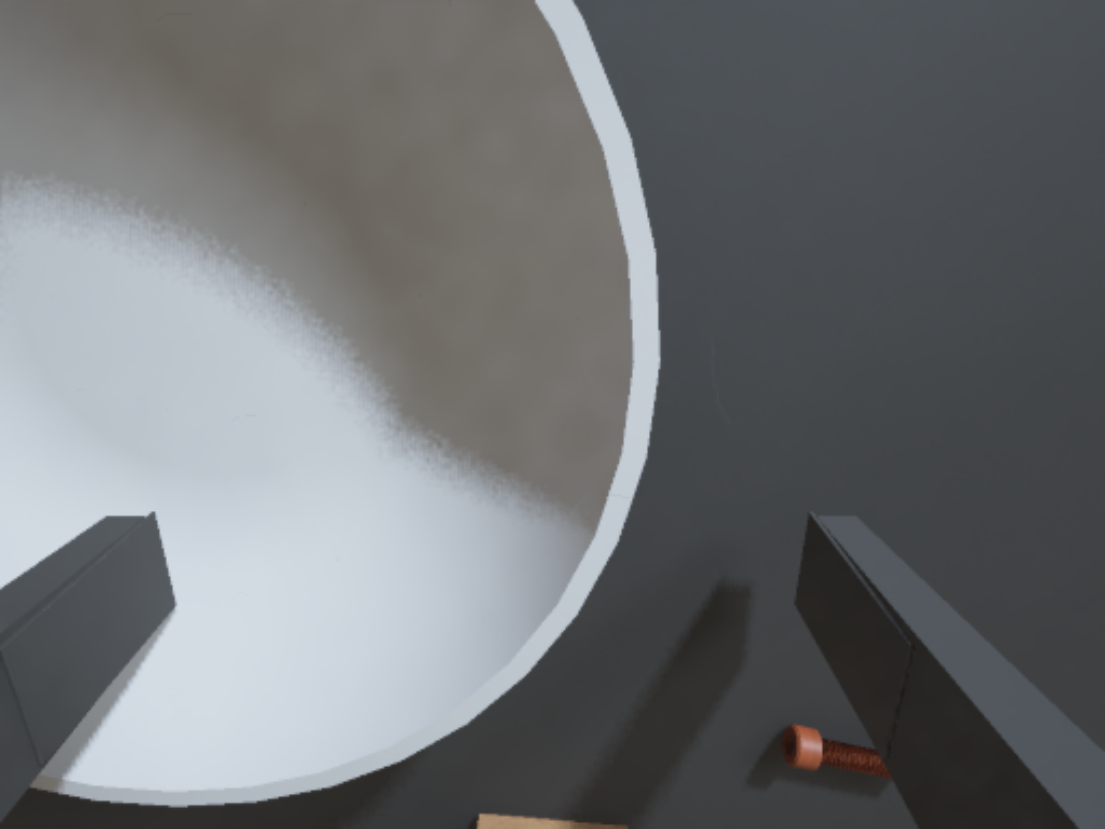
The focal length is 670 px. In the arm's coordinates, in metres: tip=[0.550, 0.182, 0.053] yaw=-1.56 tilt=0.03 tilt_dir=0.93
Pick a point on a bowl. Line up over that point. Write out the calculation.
Bowl: pixel (318, 363)
Where the gripper would land: (492, 523)
Offset right in the image: about -0.028 m
Offset up in the image: about 0.031 m
Image right, in the arm's axes = (cos(yaw), sin(yaw)) = (cos(-1.56), sin(-1.56)) = (0.011, -1.000)
Image up, in the arm's axes = (-sin(yaw), cos(yaw)) = (1.000, 0.011)
Move = offset right * image right + offset up * image up = -0.028 * (0.011, -1.000) + 0.031 * (1.000, 0.011) = (0.031, 0.028) m
New position = tip + move = (0.550, 0.182) + (0.031, 0.028) = (0.581, 0.210) m
Length of the move = sqrt(0.031^2 + 0.028^2) = 0.042 m
Lined up before moving (within 0.02 m)? 0.042 >= 0.02, so no
